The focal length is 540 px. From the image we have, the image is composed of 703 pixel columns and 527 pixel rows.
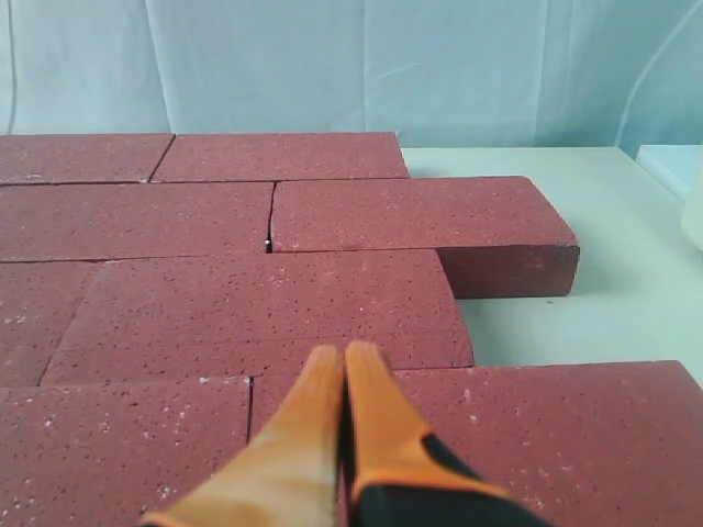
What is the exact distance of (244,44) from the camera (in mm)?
646

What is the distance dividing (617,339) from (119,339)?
13.32 inches

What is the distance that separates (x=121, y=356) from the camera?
0.306 m

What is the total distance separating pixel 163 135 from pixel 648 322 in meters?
0.488

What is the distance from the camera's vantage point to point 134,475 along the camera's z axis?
0.799 feet

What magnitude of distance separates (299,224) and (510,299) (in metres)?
0.179

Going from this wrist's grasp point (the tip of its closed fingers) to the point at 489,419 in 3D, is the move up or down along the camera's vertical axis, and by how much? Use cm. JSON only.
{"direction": "down", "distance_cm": 5.8}

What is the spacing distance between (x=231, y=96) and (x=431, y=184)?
31.8 cm

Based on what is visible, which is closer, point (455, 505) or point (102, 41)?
point (455, 505)

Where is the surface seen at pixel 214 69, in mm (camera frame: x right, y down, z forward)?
(-164, -208, 661)

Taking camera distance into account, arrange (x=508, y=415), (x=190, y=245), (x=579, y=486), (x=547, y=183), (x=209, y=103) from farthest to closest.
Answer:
(x=209, y=103) > (x=547, y=183) > (x=190, y=245) > (x=508, y=415) > (x=579, y=486)

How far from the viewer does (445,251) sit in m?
0.406

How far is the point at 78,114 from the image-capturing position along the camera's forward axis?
0.690 metres

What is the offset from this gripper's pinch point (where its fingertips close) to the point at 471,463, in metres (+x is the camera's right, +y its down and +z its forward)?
(0.057, 0.072, 0.132)

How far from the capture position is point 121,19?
632 mm

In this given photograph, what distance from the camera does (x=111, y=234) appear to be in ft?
1.359

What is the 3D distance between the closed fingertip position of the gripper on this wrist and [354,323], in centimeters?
21.2

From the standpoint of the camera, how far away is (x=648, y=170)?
0.643 meters

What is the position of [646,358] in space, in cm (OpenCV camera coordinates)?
(20.7, 8.2, 38.1)

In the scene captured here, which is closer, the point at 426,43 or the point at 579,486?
the point at 579,486

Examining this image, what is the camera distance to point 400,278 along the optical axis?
0.370 m

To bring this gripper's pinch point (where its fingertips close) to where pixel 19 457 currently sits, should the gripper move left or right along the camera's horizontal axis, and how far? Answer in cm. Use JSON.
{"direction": "left", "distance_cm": 15.2}

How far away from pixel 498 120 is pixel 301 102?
0.252 m

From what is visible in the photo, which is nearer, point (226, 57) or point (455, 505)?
point (455, 505)

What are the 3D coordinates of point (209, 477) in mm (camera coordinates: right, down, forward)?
(-63, 106, 243)

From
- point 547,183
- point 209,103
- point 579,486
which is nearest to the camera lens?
point 579,486

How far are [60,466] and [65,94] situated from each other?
22.09 inches
